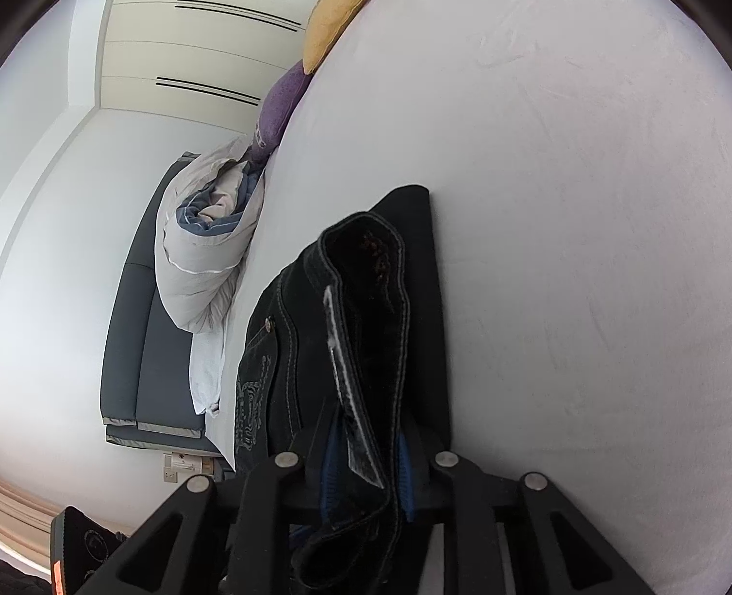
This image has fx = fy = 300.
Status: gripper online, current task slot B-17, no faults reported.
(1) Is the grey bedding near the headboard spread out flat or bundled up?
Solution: The grey bedding is bundled up in a roll.
(2) How much distance separates the camera from the pants @ (x=364, y=290) (cm)? Number only.
Solution: 13.1
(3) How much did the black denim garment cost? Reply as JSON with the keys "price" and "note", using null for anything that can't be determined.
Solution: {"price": null, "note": "The photo doesn't show what the garment cost, so I can't tell."}
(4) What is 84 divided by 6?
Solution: It's 14.
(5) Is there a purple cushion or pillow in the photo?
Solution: Yes, there is.
(6) please estimate depth for the rolled grey duvet @ (x=204, y=261)
Answer in cm. Number only.
Solution: 76.4
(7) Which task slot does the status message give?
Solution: The current task slot is B-17.
(8) Figure out the depth difference between the dark headboard @ (x=141, y=353) and the closer sheet @ (x=583, y=232)
Answer in cm. Number only.
Solution: 113.6
